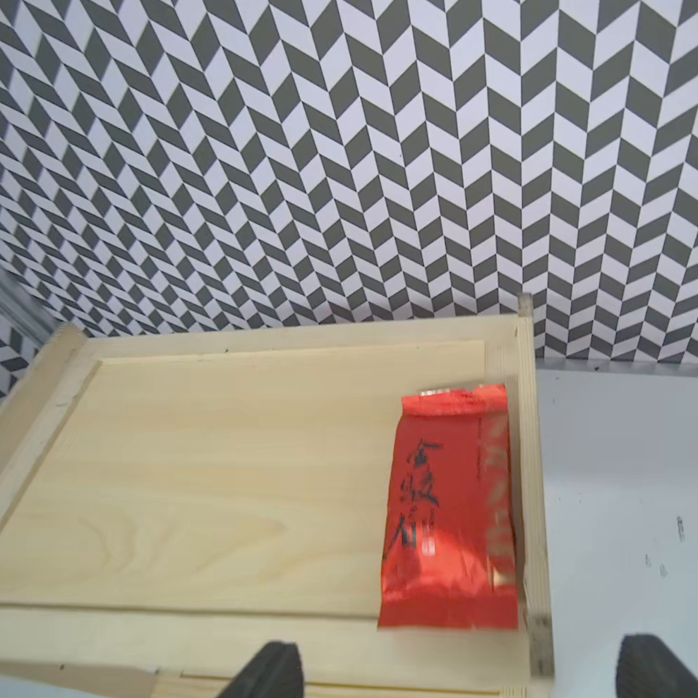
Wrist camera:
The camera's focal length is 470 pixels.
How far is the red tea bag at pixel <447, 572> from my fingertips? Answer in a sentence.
The gap from the gripper tips to the red tea bag at pixel <447, 572> is around 91 millimetres.
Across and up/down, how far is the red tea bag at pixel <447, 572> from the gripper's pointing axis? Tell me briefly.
It's 10 millimetres right and 56 millimetres down.
